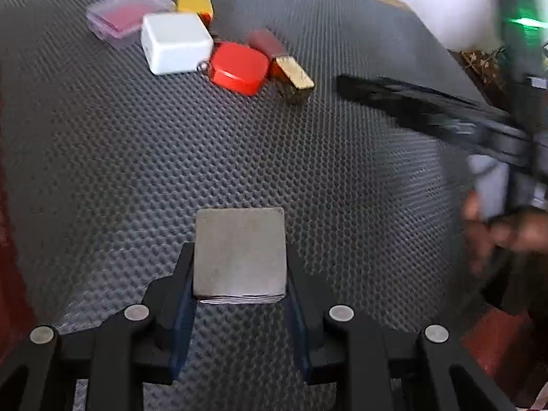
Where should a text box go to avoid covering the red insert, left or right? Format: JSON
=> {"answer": "right"}
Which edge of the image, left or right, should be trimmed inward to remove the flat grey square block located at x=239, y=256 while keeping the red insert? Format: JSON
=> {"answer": "right"}
